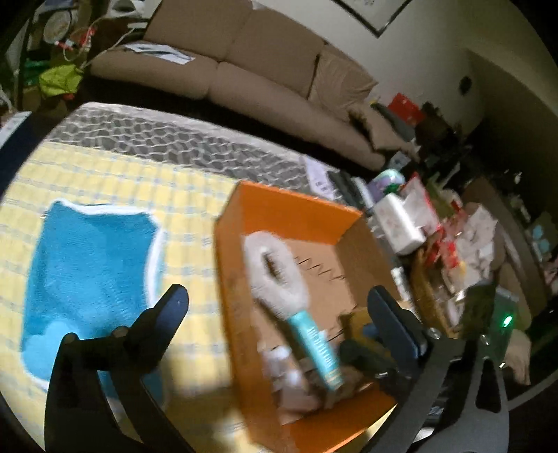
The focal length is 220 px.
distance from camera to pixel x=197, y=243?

about 26.7 centimeters

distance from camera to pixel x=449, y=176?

about 221.7 centimeters

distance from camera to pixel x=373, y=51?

about 130.4 centimeters

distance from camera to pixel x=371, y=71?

about 147.7 centimeters

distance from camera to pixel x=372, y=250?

about 34.0 centimeters

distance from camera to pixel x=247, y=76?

about 95.5 centimeters

